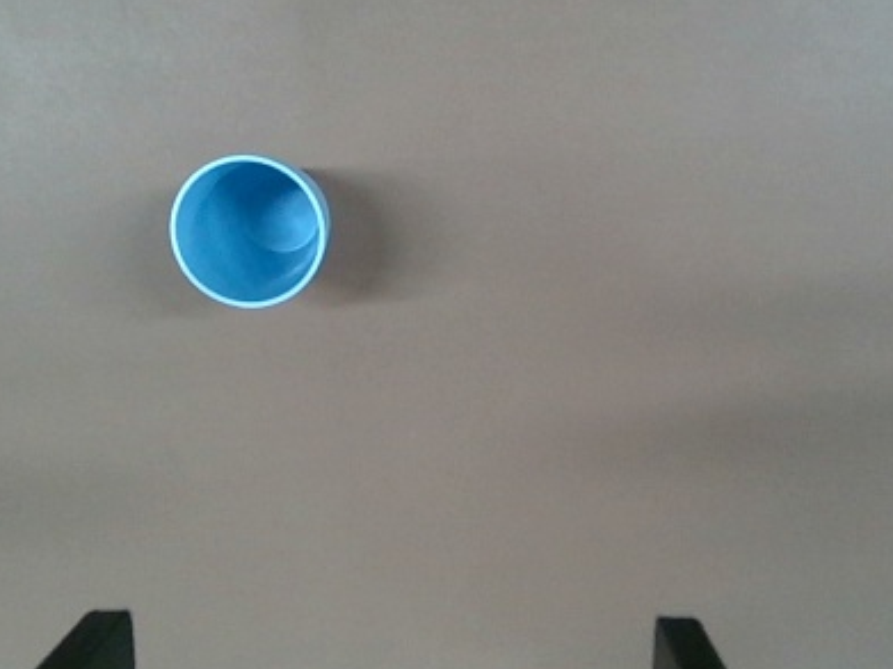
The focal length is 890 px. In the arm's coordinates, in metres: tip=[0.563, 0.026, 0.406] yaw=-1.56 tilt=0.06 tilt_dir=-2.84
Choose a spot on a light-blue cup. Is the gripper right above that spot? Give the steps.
Light-blue cup: at (250, 218)
Going straight down, the gripper lands at: (425, 297)
Gap right in the picture ≈ -0.107 m
Gap up in the picture ≈ 0.052 m
Picture right, in the arm's axes = (cos(yaw), sin(yaw)) = (cos(-1.56), sin(-1.56)) = (0.011, -1.000)
Picture up, in the arm's axes = (-sin(yaw), cos(yaw)) = (1.000, 0.011)
Move = gap right * picture right + gap up * picture up = -0.107 * (0.011, -1.000) + 0.052 * (1.000, 0.011) = (0.051, 0.108) m
New position = tip + move = (0.563, 0.026) + (0.051, 0.108) = (0.614, 0.134) m
Distance to move = sqrt(0.051^2 + 0.108^2) = 0.119 m
Lined up (within 0.02 m)? 0.119 >= 0.02, so no
